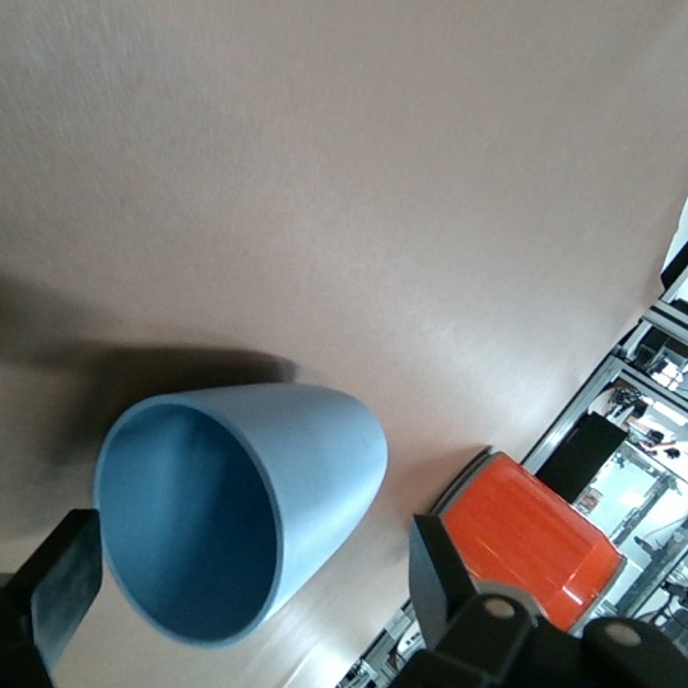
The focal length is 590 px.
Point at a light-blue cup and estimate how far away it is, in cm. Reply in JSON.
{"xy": [232, 490], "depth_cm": 23.6}
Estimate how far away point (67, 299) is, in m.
0.16
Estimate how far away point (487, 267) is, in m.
0.38
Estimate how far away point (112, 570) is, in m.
0.19
